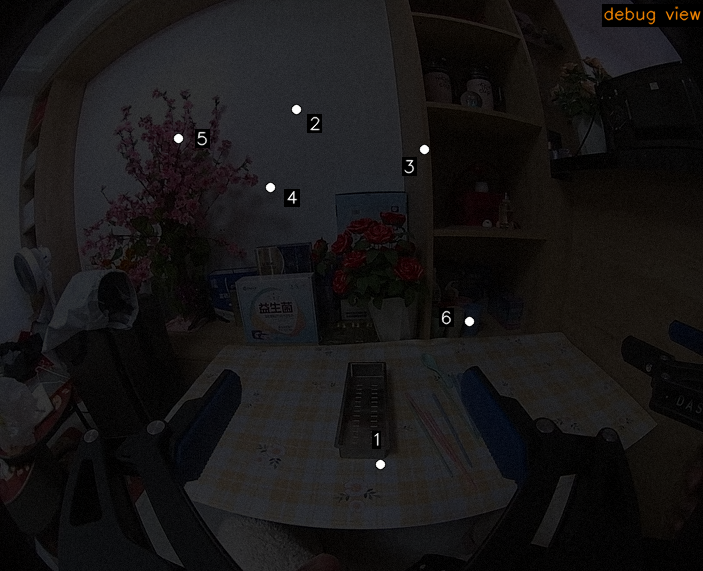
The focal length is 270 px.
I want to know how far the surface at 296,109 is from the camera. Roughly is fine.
941 mm.

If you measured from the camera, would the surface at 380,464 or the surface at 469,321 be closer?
The surface at 380,464.

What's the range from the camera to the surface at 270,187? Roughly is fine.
1057 mm.

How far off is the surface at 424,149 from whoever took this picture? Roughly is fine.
645 mm.

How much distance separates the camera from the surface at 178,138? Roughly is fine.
765 mm.

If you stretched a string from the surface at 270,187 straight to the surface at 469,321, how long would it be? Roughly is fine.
948 mm.

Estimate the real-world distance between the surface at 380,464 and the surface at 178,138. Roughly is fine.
1206 mm.

